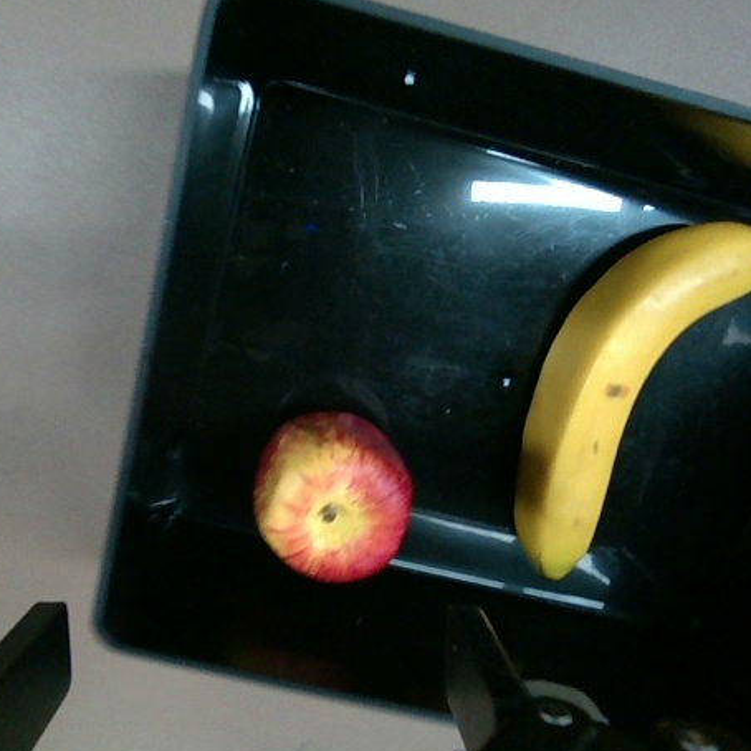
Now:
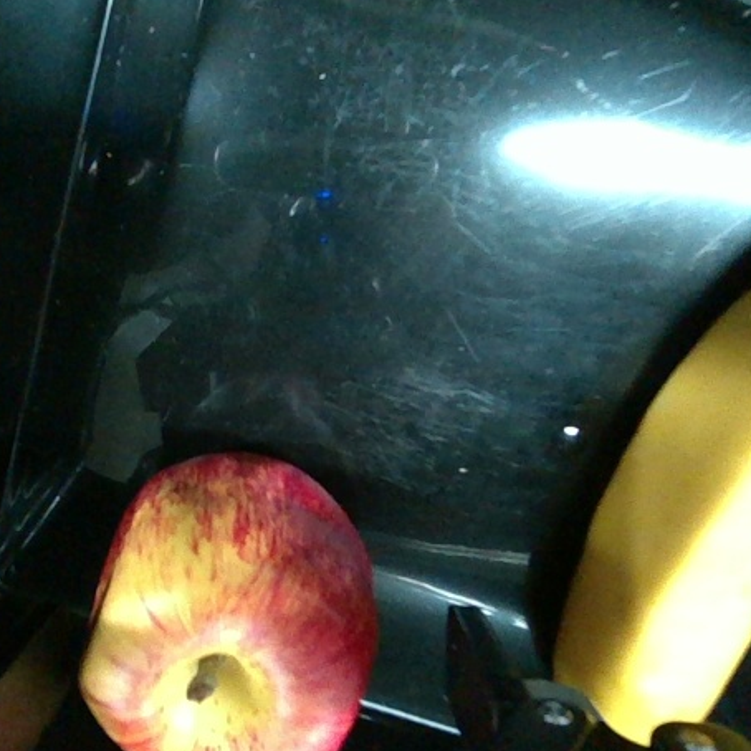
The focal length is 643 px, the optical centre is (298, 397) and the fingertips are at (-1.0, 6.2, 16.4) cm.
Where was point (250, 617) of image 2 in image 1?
[351, 474]
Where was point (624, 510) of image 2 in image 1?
[535, 421]
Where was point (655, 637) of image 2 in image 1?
[558, 483]
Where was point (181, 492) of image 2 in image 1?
[302, 427]
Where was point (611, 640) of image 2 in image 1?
[539, 491]
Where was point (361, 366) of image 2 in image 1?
[384, 357]
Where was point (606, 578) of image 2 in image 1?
[531, 460]
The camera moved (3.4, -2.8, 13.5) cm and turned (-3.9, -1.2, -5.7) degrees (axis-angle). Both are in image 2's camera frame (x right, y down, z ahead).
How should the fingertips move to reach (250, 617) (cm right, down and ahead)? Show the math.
In image 1: (351, 474)
Lens distortion: small
With the camera's turn undone = (351, 474) rotated by (3.9, 1.2, 5.7) degrees = (358, 436)
Parallax in y = 436 - 617 = -181 px
Pixels from centre = 436 - 397 = 39 px
Depth = (focal length * move down - pixels from centre * move ahead) / parallax = (643 * (-2.8) - 39 * 13.5) / (-181) = (-1800.4 - 526.5) / (-181) = -2326.9 / (-181) = 12.9 cm
Right of the camera = (x - centre x) * depth / focal length = (250 - 298) * 12.9 / 643 = -1.0 cm
Down from the camera = (y - centre y) * depth / focal length = (617 - 397) * 12.9 / 643 = 4.4 cm
Offset = (right, down, depth) - fingertips = (-1.0, 4.4, 12.9) - (-1.0, 6.2, 16.4) = (0.0, -1.8, -3.5) cm
Would the fingertips close on that exact spot? no
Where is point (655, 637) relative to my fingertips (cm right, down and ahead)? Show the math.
In image 1: (558, 483)
Lens distortion: small
With the camera's turn undone = (558, 483) rotated by (3.9, 1.2, 5.7) degrees = (564, 465)
Parallax in y = 465 - 637 = -172 px
Pixels from centre = 465 - 397 = 68 px
Depth = (focal length * move down - pixels from centre * move ahead) / parallax = (643 * (-2.8) - 68 * 13.5) / (-172) = (-1800.4 - 918) / (-172) = -2718.4 / (-172) = 15.8 cm
Right of the camera: about 8.9 cm
Down from the camera: about 6.0 cm
Offset = (right, down, depth) - fingertips = (8.9, 6.0, 15.8) - (-1.0, 6.2, 16.4) = (9.9, -0.2, -0.6) cm
Would the fingertips close on that exact spot? no
